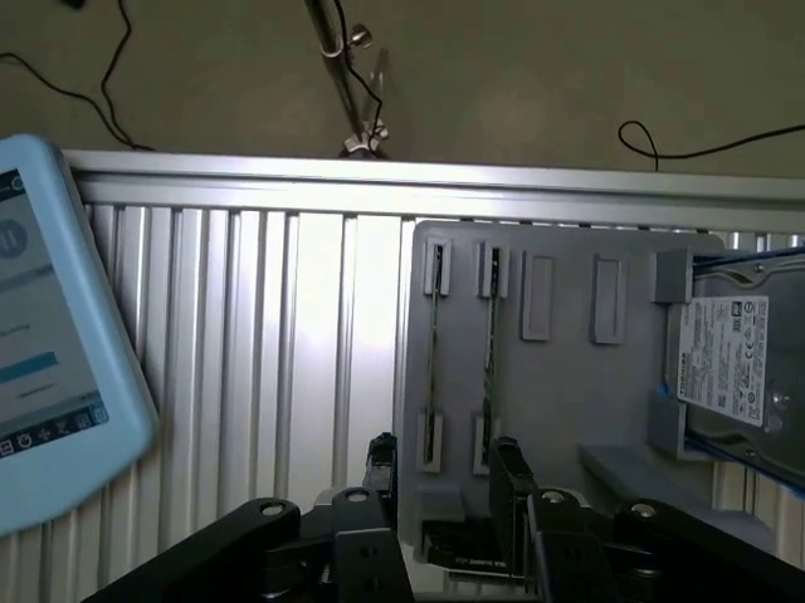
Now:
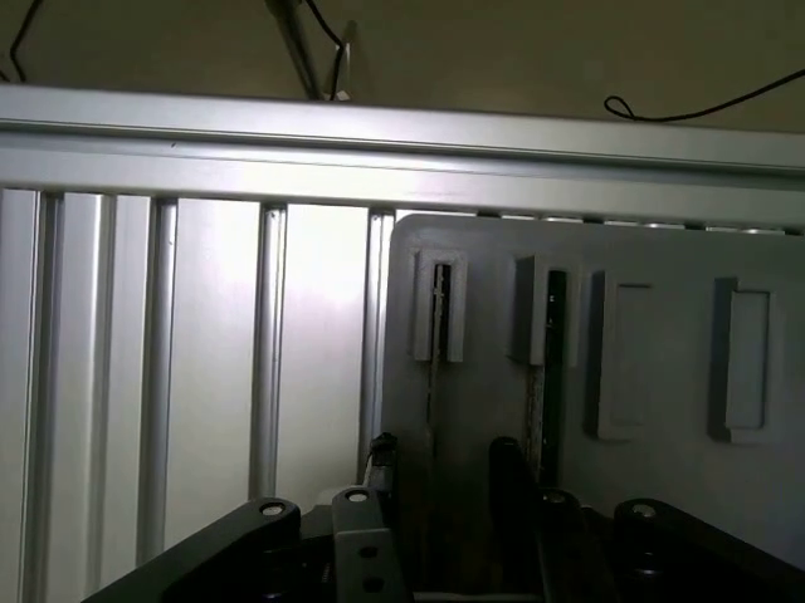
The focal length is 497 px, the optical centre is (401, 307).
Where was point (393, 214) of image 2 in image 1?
[414, 220]
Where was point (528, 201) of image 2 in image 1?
[489, 212]
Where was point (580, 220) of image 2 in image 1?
[518, 222]
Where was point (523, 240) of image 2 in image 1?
[483, 233]
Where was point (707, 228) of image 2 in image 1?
[592, 226]
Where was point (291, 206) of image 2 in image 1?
[359, 216]
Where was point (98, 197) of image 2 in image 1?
[258, 213]
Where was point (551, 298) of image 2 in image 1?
[494, 263]
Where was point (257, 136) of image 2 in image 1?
[341, 179]
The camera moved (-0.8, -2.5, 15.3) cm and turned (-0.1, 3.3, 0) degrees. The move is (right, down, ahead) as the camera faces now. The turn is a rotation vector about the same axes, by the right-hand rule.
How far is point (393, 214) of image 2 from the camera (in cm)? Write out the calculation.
Match in image 1: (414, 220)
Lens distortion: small
With the camera's turn undone = (414, 220) rotated by (0.1, -3.3, 0) degrees = (385, 219)
Disparity in x = 385 - 393 = -8 px, too small to triangulate
Depth ~ 18.5 cm
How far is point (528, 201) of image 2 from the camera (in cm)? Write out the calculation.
Match in image 1: (489, 212)
Lens distortion: small
With the camera's turn undone = (489, 212) rotated by (0.1, -3.3, 0) degrees = (460, 212)
Disparity in x = 460 - 528 = -68 px
Pixels from centre = 460 - 401 = 59 px
Depth = (focal length * move right - pixels from centre * move ahead) / disparity = (497 * (-0.8) - 59 * 15.3) / (-68) = (-397.6 - 902.7) / (-68) = -1300.3 / (-68) = 19.1 cm
